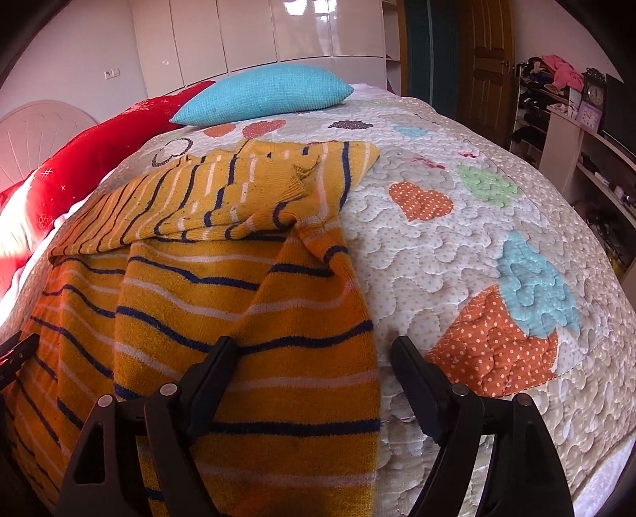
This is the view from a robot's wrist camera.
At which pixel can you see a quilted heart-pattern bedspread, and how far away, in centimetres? [456, 254], 14.3 cm
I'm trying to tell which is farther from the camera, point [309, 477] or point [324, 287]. Point [324, 287].
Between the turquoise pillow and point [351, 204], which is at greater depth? The turquoise pillow.
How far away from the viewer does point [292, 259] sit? Approx. 13.2 cm.
